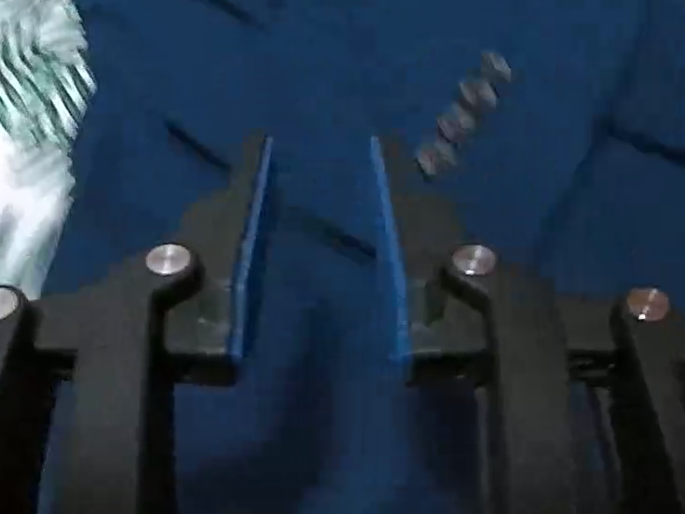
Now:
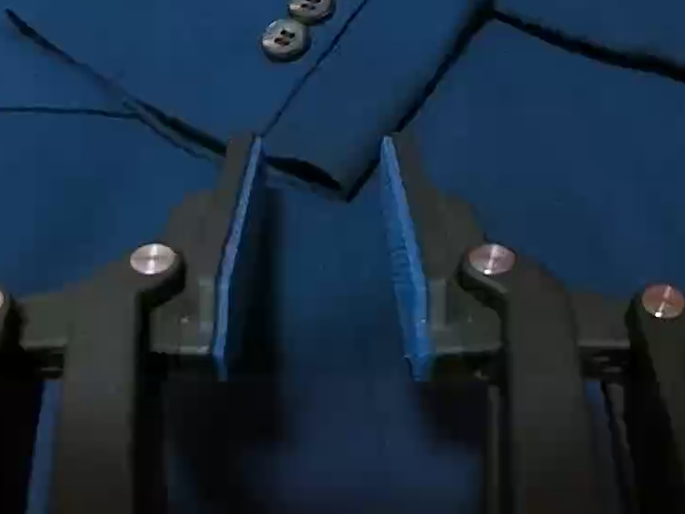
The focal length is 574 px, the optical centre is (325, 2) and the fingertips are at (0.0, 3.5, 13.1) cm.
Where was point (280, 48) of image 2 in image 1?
[434, 168]
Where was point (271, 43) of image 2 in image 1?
[427, 163]
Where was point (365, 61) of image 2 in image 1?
[509, 179]
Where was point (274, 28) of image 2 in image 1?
[427, 147]
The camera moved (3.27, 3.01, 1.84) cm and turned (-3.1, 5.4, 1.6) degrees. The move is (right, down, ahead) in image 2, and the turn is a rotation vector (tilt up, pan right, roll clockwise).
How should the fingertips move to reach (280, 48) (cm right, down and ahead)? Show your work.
Same point in image 1: (434, 168)
Lens distortion: small
Without the rotation = (434, 168) rotated by (3.1, -5.4, -1.6) degrees = (382, 131)
Shift in x = 382 - 280 = 102 px
Pixels from centre = 382 - 325 = 57 px
Depth = (focal length * move right - pixels from centre * move ahead) / shift = (574 * 3.27 - 57 * 1.84) / 102 = (1876.98 - 104.88) / 102 = 1772.1 / 102 = 17.4 cm
Right of the camera = (x - centre x) * depth / focal length = (280 - 325) * 17.4 / 574 = -1.4 cm
Down from the camera = (y - centre y) * depth / focal length = (48 - 2) * 17.4 / 574 = 1.4 cm
From the fingertips = (right, down, depth) - fingertips = (-1.4, 1.4, 17.4) - (0.0, 3.5, 13.1) = (-1.4, -2.1, 4.3) cm
Is that point where the fingertips would close? no
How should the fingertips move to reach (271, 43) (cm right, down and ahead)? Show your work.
Same point in image 1: (427, 163)
Lens distortion: small
Without the rotation = (427, 163) rotated by (3.1, -5.4, -1.6) degrees = (375, 126)
Shift in x = 375 - 271 = 104 px
Pixels from centre = 375 - 325 = 50 px
Depth = (focal length * move right - pixels from centre * move ahead) / shift = (574 * 3.27 - 50 * 1.84) / 104 = (1876.98 - 92) / 104 = 1784.98 / 104 = 17.2 cm
Right of the camera = (x - centre x) * depth / focal length = (271 - 325) * 17.2 / 574 = -1.6 cm
Down from the camera = (y - centre y) * depth / focal length = (43 - 2) * 17.2 / 574 = 1.2 cm
From the fingertips = (right, down, depth) - fingertips = (-1.6, 1.2, 17.2) - (0.0, 3.5, 13.1) = (-1.6, -2.3, 4.1) cm
Is that point where the fingertips would close? no
